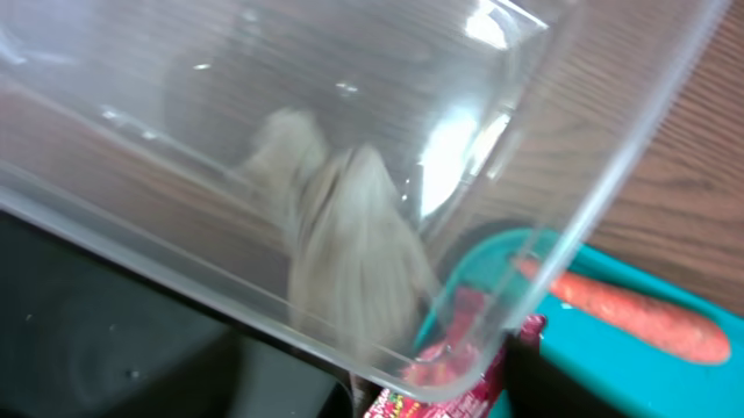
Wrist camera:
Q: the move, not forward, that aims the claw at the teal tray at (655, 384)? A rough figure will do.
A: right by 19 cm; down by 14 cm
Q: How far ahead along the tool axis is the carrot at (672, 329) from the TCP? A rough figure will do.
A: 9 cm
Q: how far is the carrot off the gripper centerline, left or right? A rough figure will do.
A: right by 17 cm
Q: How far must I push the gripper forward so the fingertips line up with the teal tray? A rough figure will do.
A: 10 cm
